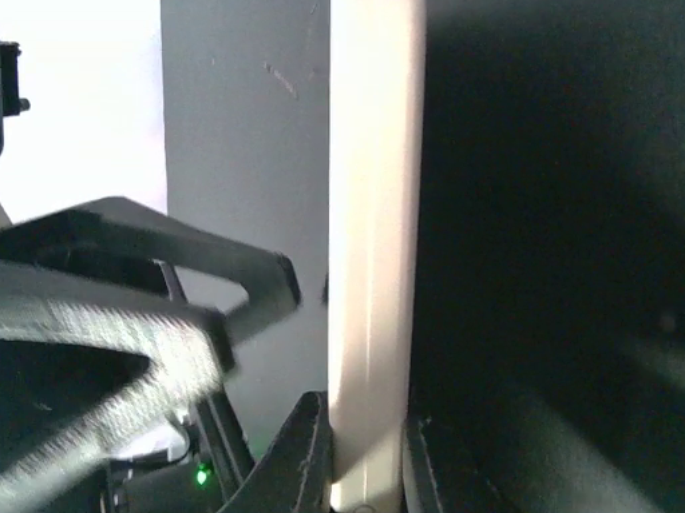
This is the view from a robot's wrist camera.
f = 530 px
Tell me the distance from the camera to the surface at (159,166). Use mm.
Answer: 582 millimetres
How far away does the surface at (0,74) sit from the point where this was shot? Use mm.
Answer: 149 millimetres
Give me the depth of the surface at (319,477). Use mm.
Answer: 65 millimetres
